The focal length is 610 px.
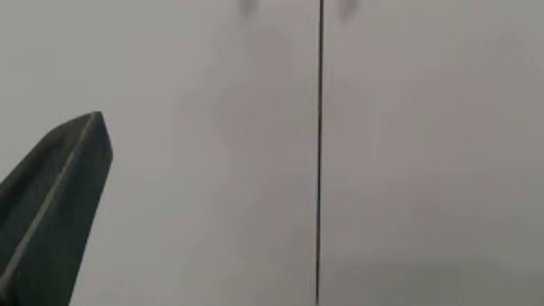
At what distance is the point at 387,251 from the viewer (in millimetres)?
664

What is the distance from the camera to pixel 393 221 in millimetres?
634

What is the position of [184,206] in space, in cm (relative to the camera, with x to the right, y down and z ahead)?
(-9.0, 5.6, 63.7)

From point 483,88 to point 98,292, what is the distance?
501 millimetres

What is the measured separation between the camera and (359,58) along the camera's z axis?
0.51m

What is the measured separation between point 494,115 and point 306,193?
0.653ft

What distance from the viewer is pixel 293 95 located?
21.31 inches

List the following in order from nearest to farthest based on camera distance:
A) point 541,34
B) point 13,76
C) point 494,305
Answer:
point 541,34
point 13,76
point 494,305

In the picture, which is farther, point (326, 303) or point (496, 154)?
point (326, 303)

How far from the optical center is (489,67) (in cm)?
51.0

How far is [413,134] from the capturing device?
0.56 meters

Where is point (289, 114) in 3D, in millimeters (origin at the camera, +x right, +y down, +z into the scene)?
(18, -36, 553)

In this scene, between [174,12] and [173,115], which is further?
[173,115]

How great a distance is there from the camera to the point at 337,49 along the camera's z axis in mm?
508

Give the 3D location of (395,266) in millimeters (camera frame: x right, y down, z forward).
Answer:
(142, 128, 679)

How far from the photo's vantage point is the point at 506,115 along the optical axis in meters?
0.54

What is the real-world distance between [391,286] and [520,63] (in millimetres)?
312

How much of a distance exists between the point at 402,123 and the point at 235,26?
6.96 inches

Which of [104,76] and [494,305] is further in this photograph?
[494,305]

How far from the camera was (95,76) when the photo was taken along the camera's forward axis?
21.31 inches

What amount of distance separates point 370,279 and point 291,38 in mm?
324

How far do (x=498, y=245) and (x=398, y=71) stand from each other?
0.26m

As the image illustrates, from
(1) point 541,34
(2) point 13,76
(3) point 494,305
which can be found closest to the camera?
(1) point 541,34
